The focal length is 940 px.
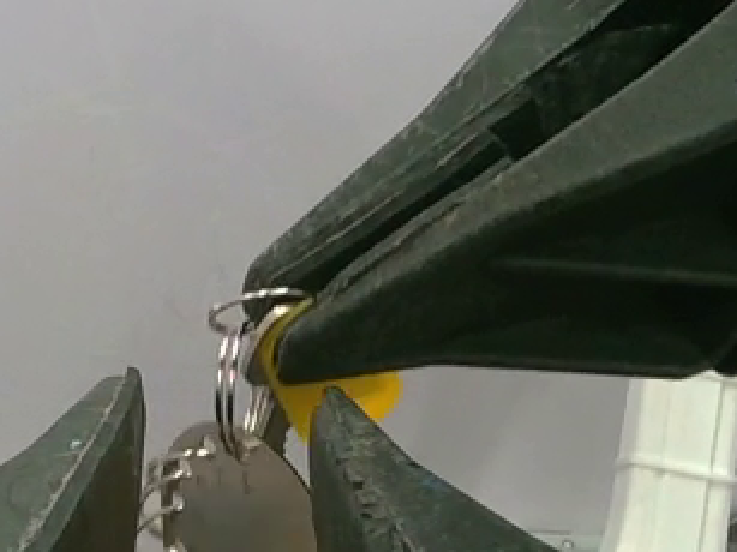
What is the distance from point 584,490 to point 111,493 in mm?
742

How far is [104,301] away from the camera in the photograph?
2.165 ft

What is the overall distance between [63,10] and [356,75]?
19.4cm

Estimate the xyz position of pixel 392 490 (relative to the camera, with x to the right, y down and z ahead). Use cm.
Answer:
(0.2, 2.2, 9.8)

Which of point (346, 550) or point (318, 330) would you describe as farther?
point (318, 330)

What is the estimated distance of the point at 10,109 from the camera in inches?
23.59

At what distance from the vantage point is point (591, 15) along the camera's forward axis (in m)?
0.143

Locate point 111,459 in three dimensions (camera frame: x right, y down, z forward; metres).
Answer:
(-0.031, 0.022, 0.111)

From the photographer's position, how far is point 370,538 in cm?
8.6

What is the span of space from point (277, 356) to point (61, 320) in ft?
1.808

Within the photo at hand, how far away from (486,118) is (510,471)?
67.7 centimetres

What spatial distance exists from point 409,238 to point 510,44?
0.034m

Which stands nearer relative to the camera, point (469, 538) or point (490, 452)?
point (469, 538)

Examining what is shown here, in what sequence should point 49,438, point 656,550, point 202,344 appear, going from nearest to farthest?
point 49,438 < point 656,550 < point 202,344

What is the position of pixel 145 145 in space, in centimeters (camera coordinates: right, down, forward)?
(-15.0, -8.8, 62.3)

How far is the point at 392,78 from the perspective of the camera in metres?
0.632

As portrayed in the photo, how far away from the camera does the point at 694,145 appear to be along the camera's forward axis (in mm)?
131

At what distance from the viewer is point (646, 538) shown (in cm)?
47.0

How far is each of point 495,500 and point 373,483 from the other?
0.725m

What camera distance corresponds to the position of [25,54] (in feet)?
1.928

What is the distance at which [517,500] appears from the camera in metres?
0.801

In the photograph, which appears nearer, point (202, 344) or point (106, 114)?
point (106, 114)

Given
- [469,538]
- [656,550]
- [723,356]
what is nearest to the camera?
[469,538]
